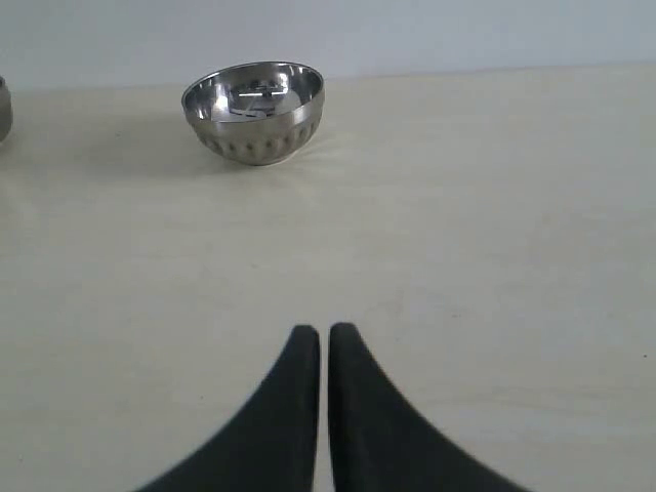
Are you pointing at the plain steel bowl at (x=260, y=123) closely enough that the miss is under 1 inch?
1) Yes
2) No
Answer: 2
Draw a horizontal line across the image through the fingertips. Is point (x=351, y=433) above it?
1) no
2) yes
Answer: 1
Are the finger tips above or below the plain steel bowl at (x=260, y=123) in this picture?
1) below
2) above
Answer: 1
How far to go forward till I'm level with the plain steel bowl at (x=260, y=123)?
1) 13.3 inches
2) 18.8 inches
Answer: 1
